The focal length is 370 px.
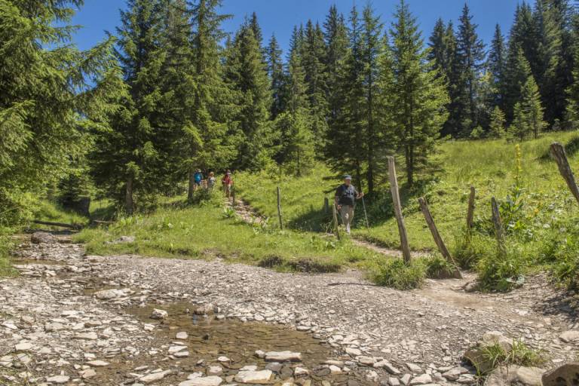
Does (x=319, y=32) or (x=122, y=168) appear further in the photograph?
(x=319, y=32)

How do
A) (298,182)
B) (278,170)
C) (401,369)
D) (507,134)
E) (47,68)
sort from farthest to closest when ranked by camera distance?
1. (507,134)
2. (278,170)
3. (298,182)
4. (47,68)
5. (401,369)

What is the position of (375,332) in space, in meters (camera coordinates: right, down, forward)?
(1.44, 2.35, 6.24)

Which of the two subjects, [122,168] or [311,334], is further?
[122,168]

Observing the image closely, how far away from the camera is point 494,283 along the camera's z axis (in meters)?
8.23

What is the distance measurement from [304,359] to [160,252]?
31.0 ft

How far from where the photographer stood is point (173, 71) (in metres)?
23.0

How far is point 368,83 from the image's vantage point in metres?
20.6

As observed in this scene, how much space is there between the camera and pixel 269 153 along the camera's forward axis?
41.2 m

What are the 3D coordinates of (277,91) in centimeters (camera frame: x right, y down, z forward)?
(-210, -1709, 6238)

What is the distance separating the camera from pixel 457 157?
24.1m

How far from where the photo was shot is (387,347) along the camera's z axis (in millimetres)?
5676

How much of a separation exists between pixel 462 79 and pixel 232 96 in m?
51.5

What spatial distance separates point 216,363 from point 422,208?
20.6 feet

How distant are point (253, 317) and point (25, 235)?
49.8 ft

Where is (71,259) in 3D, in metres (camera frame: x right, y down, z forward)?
(-7.33, 2.25, 12.48)

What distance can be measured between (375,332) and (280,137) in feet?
137

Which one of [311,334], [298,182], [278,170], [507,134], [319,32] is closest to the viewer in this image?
[311,334]

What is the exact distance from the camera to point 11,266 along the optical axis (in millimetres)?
10164

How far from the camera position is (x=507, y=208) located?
1034cm

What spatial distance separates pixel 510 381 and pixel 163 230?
14656 mm

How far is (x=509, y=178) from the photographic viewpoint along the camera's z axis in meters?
18.7

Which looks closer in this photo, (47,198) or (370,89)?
(370,89)
